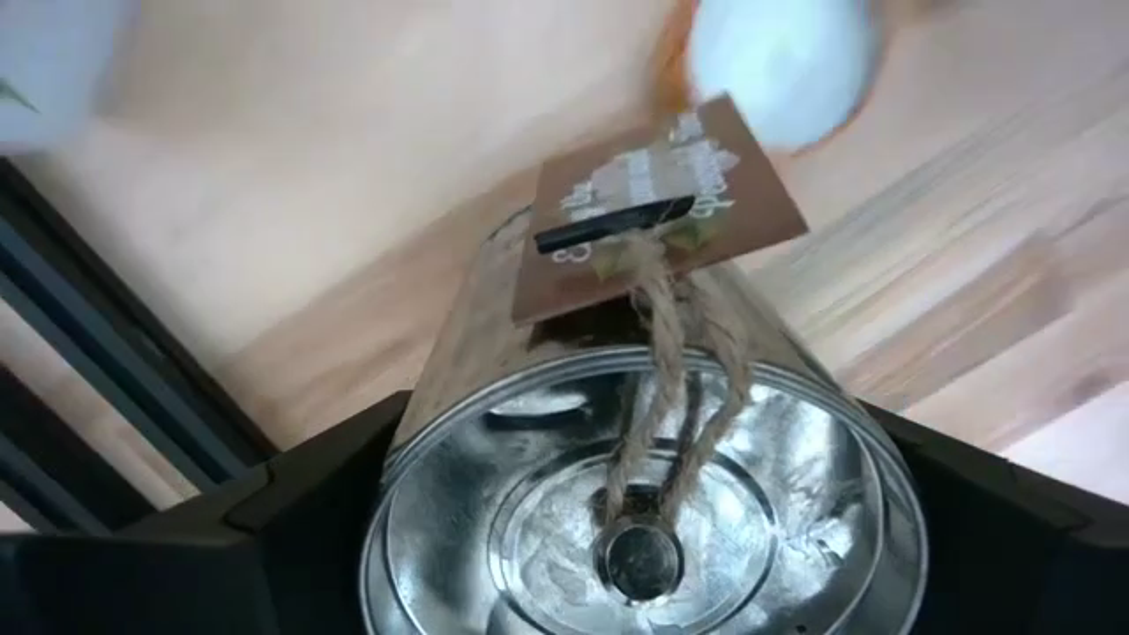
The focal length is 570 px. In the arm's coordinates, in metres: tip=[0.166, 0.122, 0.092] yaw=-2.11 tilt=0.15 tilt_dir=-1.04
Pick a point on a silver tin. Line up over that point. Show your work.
Silver tin: at (794, 549)
Where the gripper would land: (574, 309)
Offset right in the image ~ 0.022 m
Offset up in the image ~ -0.010 m
Image right, in the arm's axes = (cos(yaw), sin(yaw)) = (cos(-2.11), sin(-2.11)) = (-0.513, -0.858)
Image up, in the arm's axes = (-sin(yaw), cos(yaw)) = (0.858, -0.513)
Move = offset right * image right + offset up * image up = 0.022 * (-0.513, -0.858) + (-0.010) * (0.858, -0.513) = (-0.020, -0.014) m
New position = tip + move = (0.166, 0.122) + (-0.020, -0.014) = (0.146, 0.108) m
Distance to move = sqrt((-0.020)**2 + (-0.014)**2) = 0.024 m
Lined up before the move (within 0.02 m)? 0.024 >= 0.02, so no
